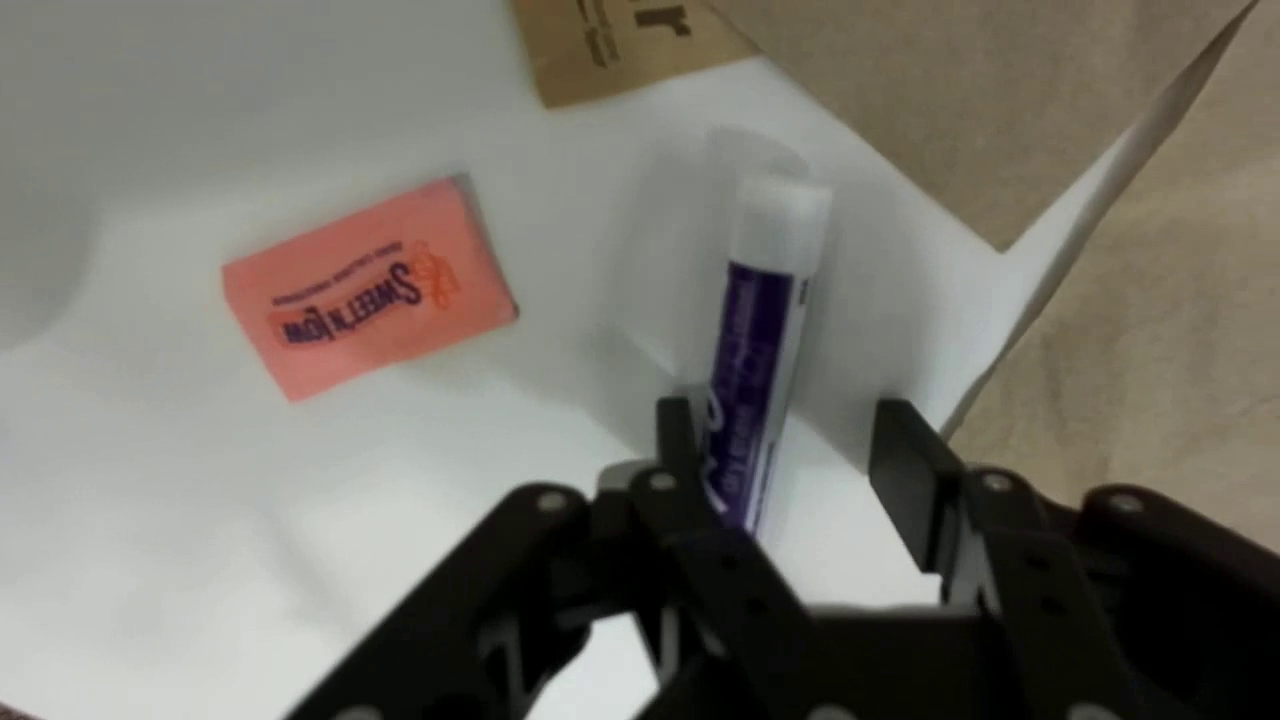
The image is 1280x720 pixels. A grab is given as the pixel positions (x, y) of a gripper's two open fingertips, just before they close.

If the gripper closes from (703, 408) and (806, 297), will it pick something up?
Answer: No

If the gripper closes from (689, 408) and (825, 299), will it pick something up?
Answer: No

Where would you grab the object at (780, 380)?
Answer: [[663, 345], [844, 367]]

